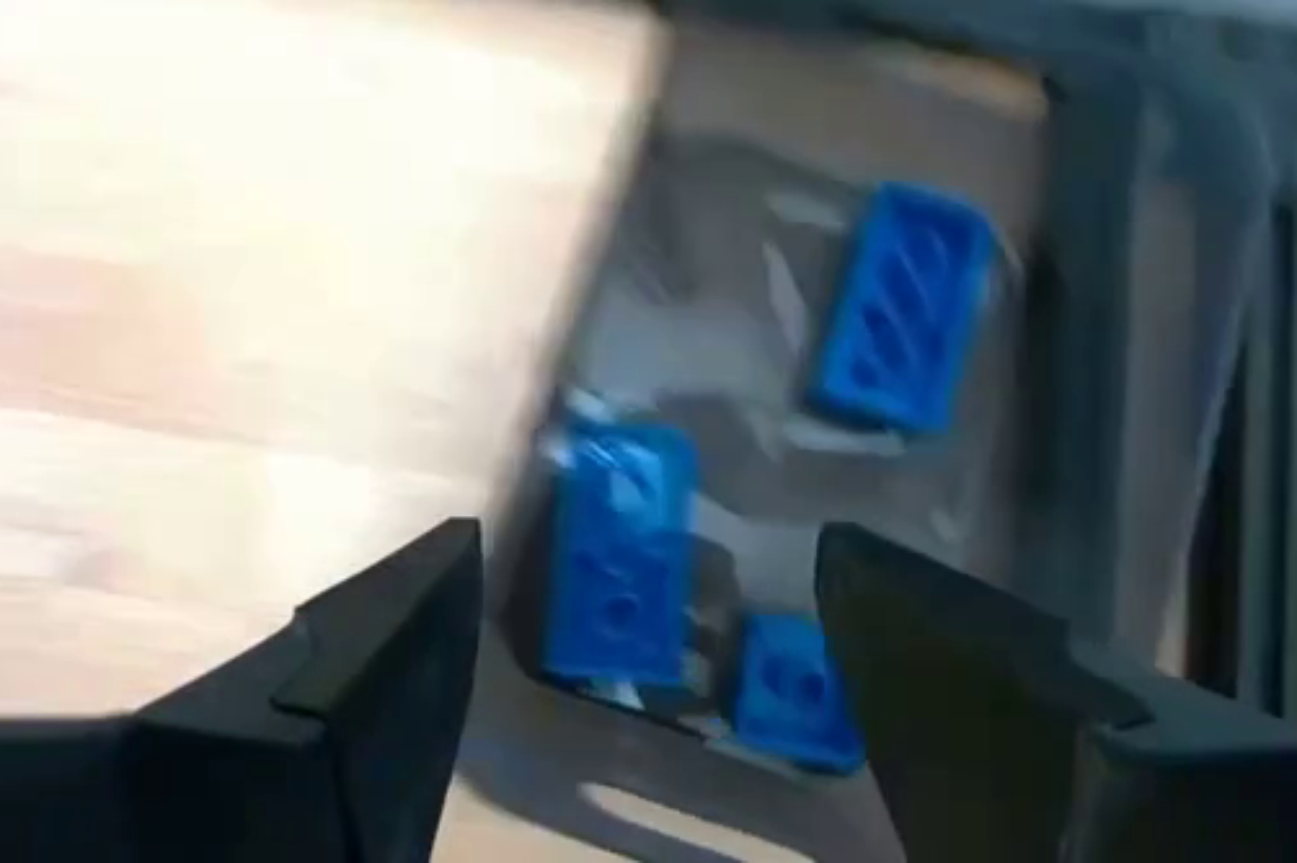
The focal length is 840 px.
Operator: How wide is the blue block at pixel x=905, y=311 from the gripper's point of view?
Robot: Roughly 3.6 cm.
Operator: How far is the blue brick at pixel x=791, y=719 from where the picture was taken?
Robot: Roughly 20.6 cm.
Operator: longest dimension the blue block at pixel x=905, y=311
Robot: Roughly 6.6 cm.
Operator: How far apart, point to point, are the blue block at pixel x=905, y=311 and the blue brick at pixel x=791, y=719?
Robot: Roughly 11.3 cm.
